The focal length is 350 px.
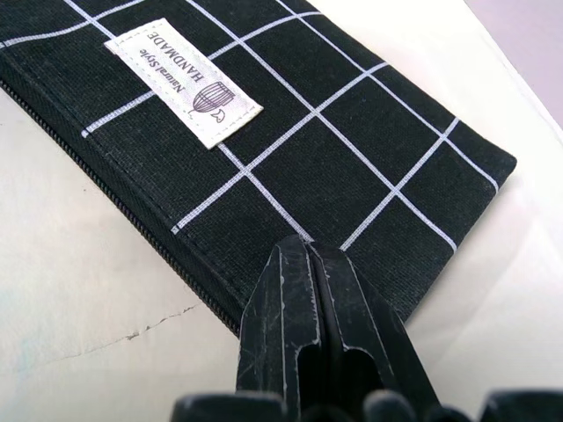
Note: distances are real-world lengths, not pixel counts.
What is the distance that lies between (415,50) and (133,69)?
159mm

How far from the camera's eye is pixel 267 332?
0.062 metres

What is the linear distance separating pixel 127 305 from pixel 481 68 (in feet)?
0.754

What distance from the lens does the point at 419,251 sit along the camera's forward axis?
117 millimetres

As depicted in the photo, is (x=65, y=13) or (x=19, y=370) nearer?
(x=19, y=370)

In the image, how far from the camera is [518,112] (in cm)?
19.7

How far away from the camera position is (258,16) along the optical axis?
150 mm

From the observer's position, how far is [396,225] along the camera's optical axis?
0.118m

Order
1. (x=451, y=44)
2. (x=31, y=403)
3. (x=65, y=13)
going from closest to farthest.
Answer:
(x=31, y=403)
(x=65, y=13)
(x=451, y=44)

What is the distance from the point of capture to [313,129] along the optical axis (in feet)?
0.414

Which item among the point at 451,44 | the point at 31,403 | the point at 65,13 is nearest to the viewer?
the point at 31,403

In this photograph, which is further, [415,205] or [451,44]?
[451,44]

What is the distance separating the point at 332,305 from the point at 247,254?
41 millimetres

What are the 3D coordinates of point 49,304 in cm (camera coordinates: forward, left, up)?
(10.4, 6.8, -2.8)

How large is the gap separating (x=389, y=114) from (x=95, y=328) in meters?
0.129

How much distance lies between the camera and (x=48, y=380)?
9.6 cm

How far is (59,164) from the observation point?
121mm

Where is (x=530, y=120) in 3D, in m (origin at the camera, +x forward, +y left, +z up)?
(0.197, -0.144, 0.053)

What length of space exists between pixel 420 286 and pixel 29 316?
0.119 m

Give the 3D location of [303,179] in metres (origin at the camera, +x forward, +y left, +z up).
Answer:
(0.116, -0.009, 0.011)

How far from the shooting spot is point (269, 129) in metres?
0.121

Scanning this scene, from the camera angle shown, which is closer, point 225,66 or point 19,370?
point 19,370

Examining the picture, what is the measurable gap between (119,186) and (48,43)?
0.194 feet
